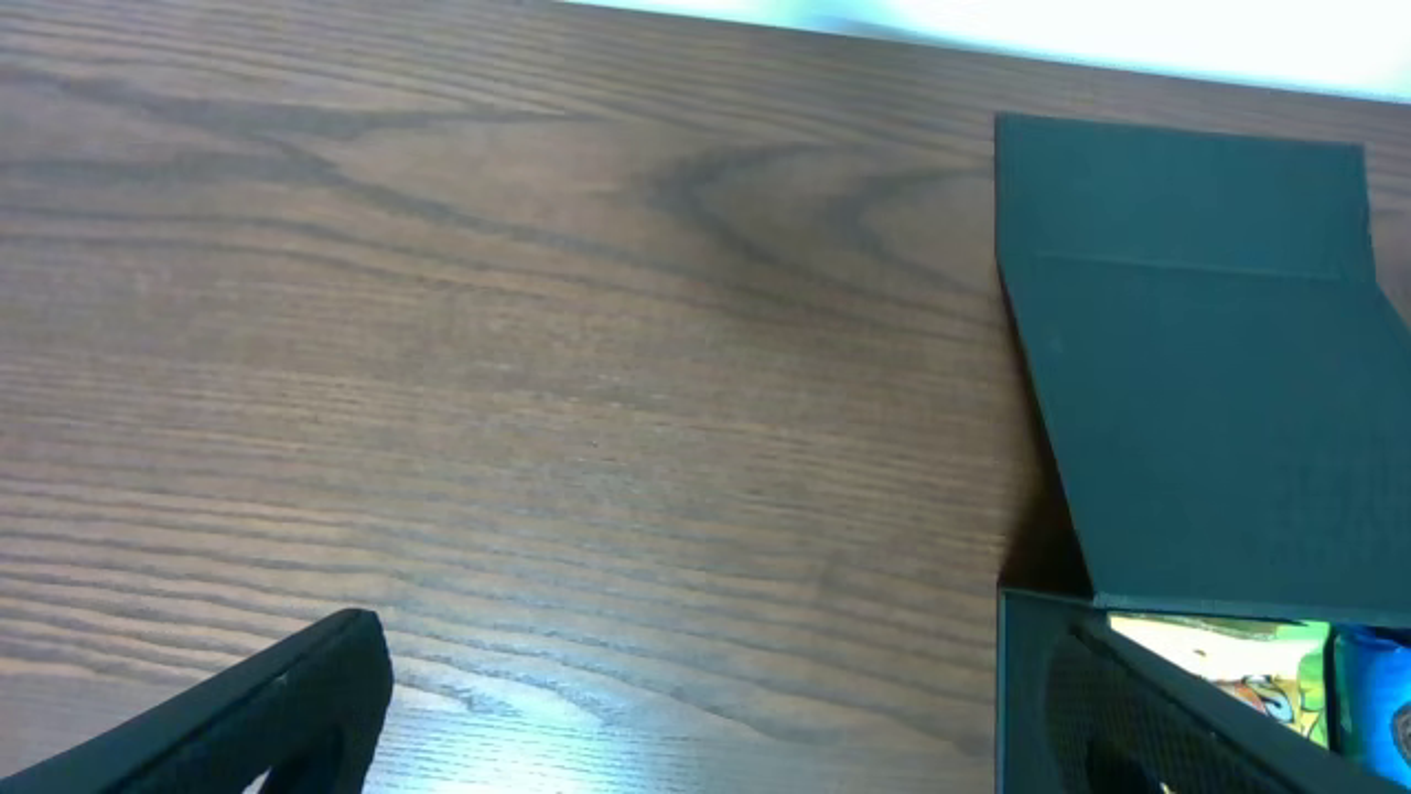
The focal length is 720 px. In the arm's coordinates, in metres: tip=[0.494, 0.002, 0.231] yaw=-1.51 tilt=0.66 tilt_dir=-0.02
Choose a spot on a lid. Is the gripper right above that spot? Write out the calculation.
Lid: at (1218, 342)
Where the gripper would land: (677, 575)
Gap right in the image ≈ 0.253 m
Gap up in the image ≈ 0.109 m
Image right, in the arm's axes = (cos(yaw), sin(yaw)) = (cos(-1.51), sin(-1.51)) = (0.061, -0.998)
Image up, in the arm's axes = (-sin(yaw), cos(yaw)) = (0.998, 0.061)
Move = gap right * image right + gap up * image up = 0.253 * (0.061, -0.998) + 0.109 * (0.998, 0.061) = (0.124, -0.246) m
Goal = tip + move = (0.494, 0.002) + (0.124, -0.246) = (0.618, -0.244) m
Distance to move = sqrt(0.124^2 + (-0.246)^2) = 0.275 m
Lined up (within 0.02 m)? 0.275 >= 0.02, so no
